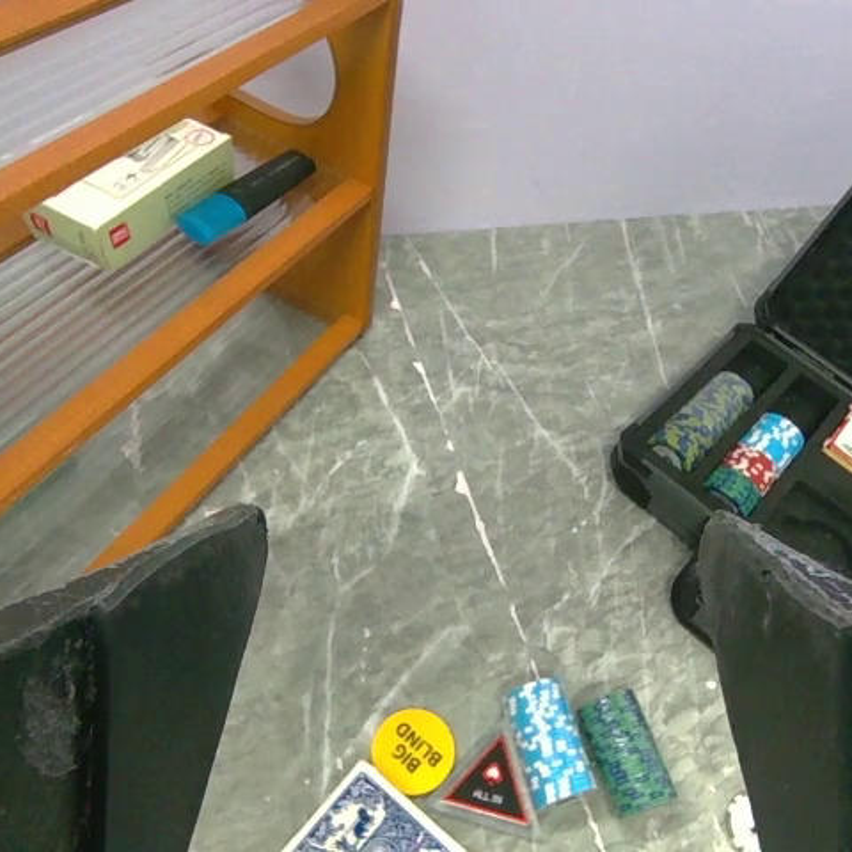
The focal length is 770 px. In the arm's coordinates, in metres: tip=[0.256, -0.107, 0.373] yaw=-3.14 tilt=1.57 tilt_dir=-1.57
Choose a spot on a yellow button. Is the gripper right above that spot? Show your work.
Yellow button: at (414, 737)
Where the gripper would land: below the image
Gap right in the image ≈ 0.024 m
Gap up in the image ≈ 0.067 m
Image right, in the arm's axes = (cos(yaw), sin(yaw)) = (cos(-3.14), sin(-3.14)) = (-1.000, -0.002)
Image up, in the arm's axes = (-sin(yaw), cos(yaw)) = (0.002, -1.000)
Move = gap right · image right + gap up · image up = 0.024 · (-1.000, -0.002) + 0.067 · (0.002, -1.000) = (-0.024, -0.067) m
New position = tip + move = (0.256, -0.107) + (-0.024, -0.067) = (0.232, -0.174) m
Length of the move = √((-0.024)² + (-0.067)²) = 0.071 m
Lined up (within 0.02 m)? 0.071 ≥ 0.02, so no
